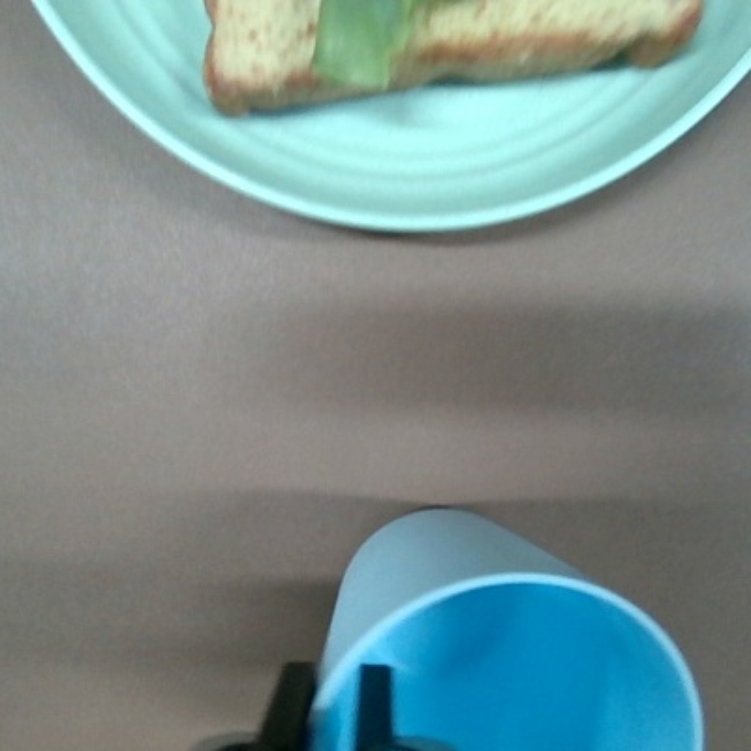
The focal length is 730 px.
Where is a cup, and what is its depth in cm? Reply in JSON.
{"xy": [522, 665], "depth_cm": 20.8}
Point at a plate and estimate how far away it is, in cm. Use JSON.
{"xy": [440, 158], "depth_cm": 18.6}
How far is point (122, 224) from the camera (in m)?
0.20
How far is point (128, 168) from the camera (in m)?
0.19
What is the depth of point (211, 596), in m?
0.22
